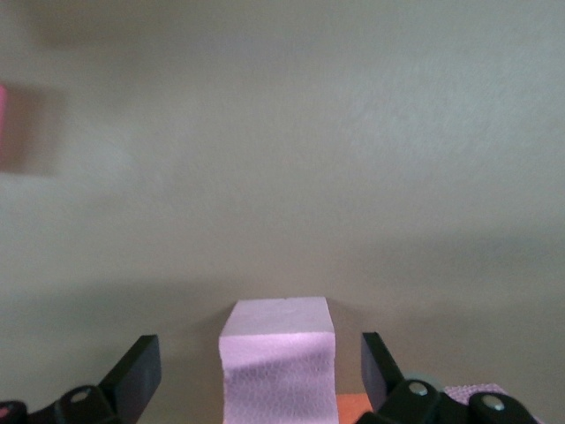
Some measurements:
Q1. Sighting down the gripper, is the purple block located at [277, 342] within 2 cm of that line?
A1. yes

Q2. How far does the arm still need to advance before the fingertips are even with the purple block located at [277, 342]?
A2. 0.6 cm

